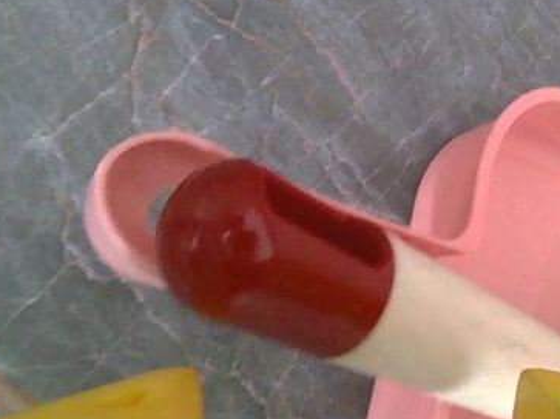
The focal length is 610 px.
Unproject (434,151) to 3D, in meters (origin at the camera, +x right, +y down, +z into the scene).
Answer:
(0.046, -0.017, 0.174)

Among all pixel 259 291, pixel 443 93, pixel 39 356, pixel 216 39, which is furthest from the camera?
pixel 443 93

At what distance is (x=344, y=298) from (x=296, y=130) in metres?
0.081

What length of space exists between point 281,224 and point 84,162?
7.3 centimetres

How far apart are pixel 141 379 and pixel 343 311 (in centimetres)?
3.1

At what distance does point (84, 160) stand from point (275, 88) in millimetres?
50

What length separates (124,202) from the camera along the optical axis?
0.329ft

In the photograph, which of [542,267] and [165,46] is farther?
[542,267]

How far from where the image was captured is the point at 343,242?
0.285ft

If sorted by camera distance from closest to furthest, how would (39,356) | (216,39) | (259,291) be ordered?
(259,291) < (39,356) < (216,39)

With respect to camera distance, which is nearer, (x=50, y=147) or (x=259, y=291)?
(x=259, y=291)

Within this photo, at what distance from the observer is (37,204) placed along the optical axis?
136 mm

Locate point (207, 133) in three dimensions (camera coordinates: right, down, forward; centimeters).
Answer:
(-1.7, -1.9, 15.1)

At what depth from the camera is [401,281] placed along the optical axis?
0.091 metres

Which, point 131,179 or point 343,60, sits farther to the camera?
point 343,60

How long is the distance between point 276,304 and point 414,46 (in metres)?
0.118

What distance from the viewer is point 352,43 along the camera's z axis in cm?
16.8

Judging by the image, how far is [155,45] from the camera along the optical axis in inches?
5.86

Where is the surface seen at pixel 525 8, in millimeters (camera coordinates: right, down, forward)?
(84, -69, 193)

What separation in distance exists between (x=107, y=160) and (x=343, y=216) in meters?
0.037

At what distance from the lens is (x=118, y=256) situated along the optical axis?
3.89 inches

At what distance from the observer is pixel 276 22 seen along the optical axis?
0.161 m

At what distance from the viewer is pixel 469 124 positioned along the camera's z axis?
0.589ft
